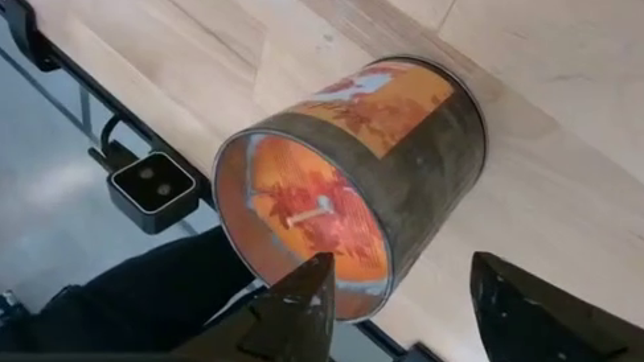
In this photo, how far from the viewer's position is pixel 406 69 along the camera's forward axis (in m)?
0.174

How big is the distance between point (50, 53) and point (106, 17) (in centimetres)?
11.3

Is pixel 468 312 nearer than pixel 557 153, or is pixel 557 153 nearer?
pixel 557 153

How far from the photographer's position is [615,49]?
0.137m

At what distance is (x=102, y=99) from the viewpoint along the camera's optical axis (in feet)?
1.226

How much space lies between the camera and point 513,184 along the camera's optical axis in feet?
0.598

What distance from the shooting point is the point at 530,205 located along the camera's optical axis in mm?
181

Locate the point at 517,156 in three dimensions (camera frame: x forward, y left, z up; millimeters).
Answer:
(175, -83, 10)

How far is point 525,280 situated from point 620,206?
0.107 m

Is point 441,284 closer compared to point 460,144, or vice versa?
point 460,144

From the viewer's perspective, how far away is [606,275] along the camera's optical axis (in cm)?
17.4

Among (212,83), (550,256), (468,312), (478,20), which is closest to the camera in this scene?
(478,20)

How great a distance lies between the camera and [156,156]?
328mm

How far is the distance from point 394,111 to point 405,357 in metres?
0.199

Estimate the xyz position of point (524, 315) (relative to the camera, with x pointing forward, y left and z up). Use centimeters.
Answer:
(7.4, -3.7, -2.4)

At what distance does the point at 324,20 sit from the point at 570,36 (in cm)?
10.7

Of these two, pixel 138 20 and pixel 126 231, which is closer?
pixel 138 20

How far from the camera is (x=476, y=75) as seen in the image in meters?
0.171

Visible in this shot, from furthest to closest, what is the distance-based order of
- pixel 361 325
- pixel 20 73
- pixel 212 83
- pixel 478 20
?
pixel 20 73 > pixel 361 325 > pixel 212 83 > pixel 478 20

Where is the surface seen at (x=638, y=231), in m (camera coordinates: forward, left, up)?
(0.158, -0.125, -0.020)

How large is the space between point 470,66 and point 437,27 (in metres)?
0.021

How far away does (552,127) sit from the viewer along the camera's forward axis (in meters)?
0.161

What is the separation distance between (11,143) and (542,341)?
358.5 cm
